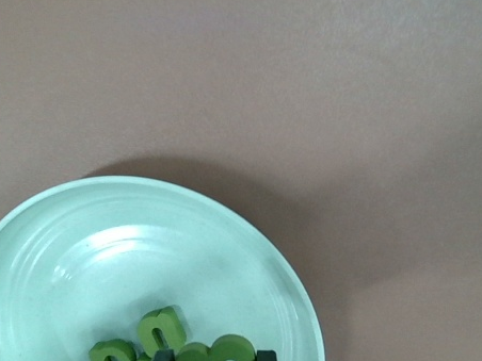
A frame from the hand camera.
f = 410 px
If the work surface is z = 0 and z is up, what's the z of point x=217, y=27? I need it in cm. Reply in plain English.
Measured up from the work surface, point x=217, y=27 is at 0.0 centimeters.
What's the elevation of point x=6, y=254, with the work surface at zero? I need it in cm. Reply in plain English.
Relative to the work surface, the height of point x=6, y=254 is 2.1 centimeters.
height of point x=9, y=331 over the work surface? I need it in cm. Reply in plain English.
Relative to the work surface, the height of point x=9, y=331 is 1.5 centimeters.
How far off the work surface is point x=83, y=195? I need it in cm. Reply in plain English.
Measured up from the work surface, point x=83, y=195 is at 2.0 centimeters.
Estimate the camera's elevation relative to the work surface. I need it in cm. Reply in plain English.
The lens's height over the work surface is 21.1 centimeters.
